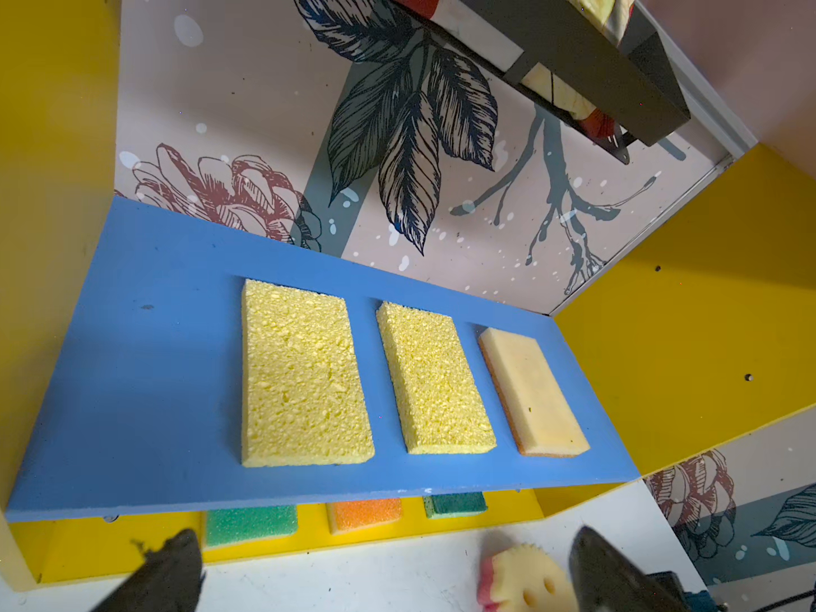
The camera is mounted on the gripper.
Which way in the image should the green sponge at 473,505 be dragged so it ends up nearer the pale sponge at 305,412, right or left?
left

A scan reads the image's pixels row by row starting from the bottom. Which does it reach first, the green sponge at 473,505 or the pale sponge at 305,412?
the green sponge

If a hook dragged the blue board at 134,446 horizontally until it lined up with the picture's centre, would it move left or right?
right

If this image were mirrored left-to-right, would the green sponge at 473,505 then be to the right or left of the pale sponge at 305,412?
left

